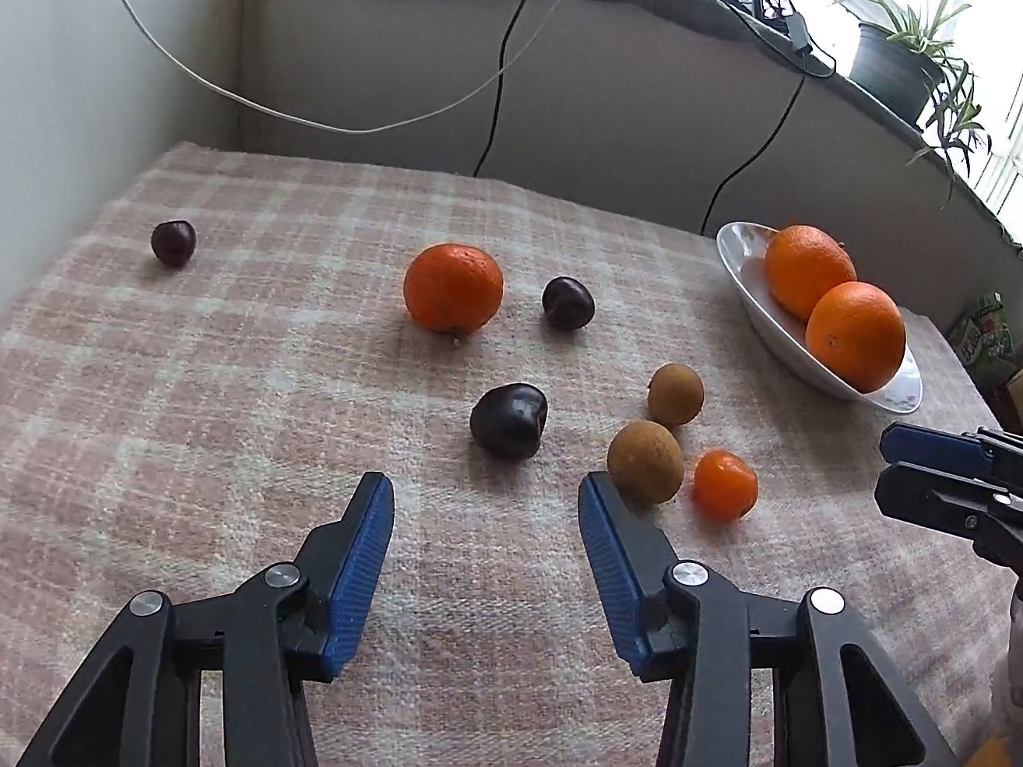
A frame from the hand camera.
Does the dark fruit seen at (506, 420) appear to the left or to the right of the large orange seen at (856, 332) in the frame?
=> Left.
In terms of the image's left and right, which way does the small orange seen at (722, 487) go to reach the dark fruit seen at (506, 420)?
=> Left.
On the screen, to get to the small orange seen at (722, 487), which vertical direction does the large orange seen at (856, 332) need to take?
=> Down.
Is the dark fruit seen at (506, 420) narrower than a width of 5 cm?
=> Yes.
